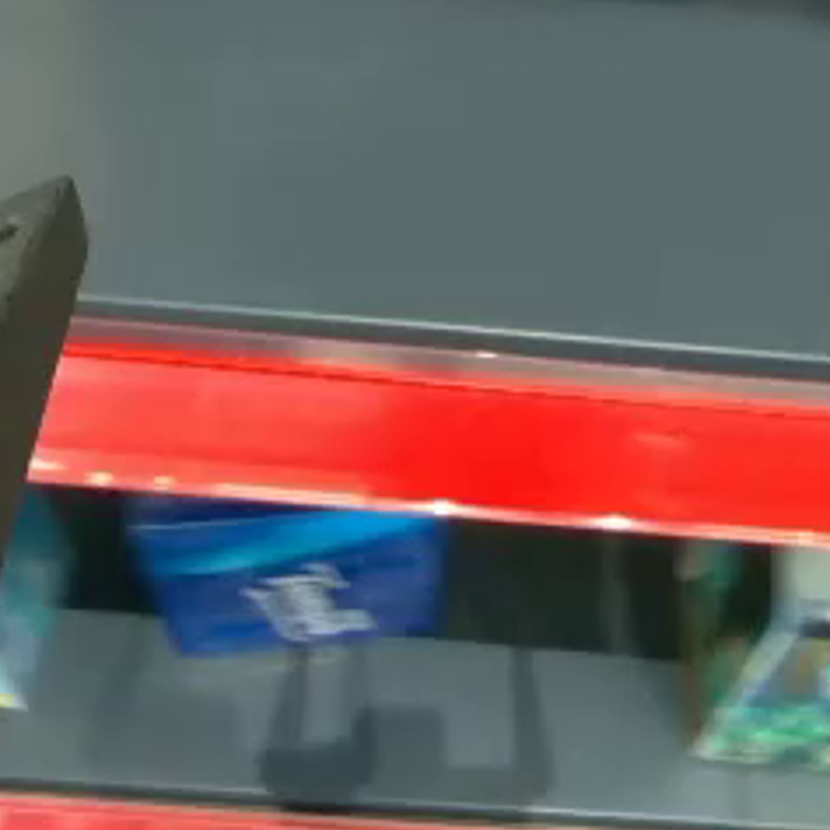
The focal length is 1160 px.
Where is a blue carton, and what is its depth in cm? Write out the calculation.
Location: (274, 576)
Endpoints: (145, 576), (443, 576)
Span in the image = 443 - 145 = 298 px
Actual span ≈ 15.2 cm
Depth = focal length * actual span / span in the image = 1160 * 15.2 / 298 = 59.2 cm
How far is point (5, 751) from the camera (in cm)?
61.4
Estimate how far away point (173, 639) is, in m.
0.63
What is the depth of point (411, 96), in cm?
33.3
